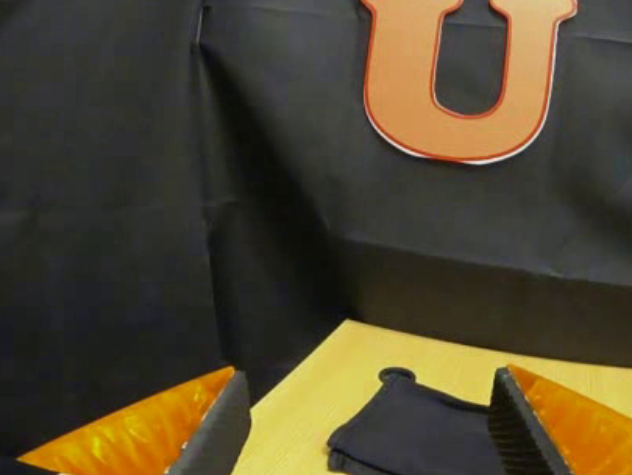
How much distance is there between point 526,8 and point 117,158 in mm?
697

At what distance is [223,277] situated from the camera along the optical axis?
966 mm

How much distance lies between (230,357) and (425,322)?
0.423 m

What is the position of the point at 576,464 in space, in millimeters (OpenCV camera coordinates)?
(54, 59, 88)

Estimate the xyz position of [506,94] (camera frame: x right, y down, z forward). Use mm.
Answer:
(277, -235, 664)

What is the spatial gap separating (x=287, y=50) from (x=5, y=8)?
47.6cm

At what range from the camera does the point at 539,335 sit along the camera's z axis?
775mm

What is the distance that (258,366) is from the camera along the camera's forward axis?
3.395 ft

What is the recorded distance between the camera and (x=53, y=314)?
752 mm

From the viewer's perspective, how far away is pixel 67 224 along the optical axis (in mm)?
740

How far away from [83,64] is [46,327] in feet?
1.583

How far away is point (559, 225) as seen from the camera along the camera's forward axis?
0.679 m

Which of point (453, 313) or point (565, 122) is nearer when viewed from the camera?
point (565, 122)

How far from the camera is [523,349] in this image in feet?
2.645

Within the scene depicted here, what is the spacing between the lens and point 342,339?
91.4 cm

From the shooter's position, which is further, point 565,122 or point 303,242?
point 303,242

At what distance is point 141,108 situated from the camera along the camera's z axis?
2.540 ft

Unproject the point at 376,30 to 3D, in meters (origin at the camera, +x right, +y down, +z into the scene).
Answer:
(0.091, -0.373, 0.728)

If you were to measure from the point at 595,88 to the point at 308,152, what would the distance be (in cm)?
47.2

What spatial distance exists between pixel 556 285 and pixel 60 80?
0.847 meters
